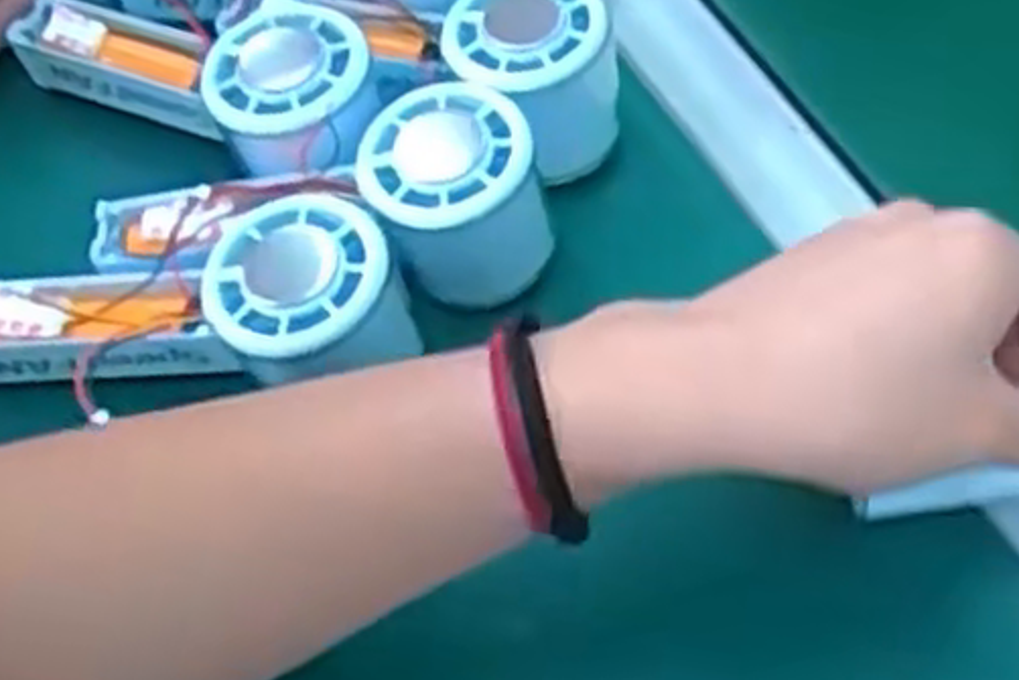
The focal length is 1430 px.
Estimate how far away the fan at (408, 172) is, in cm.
48.4
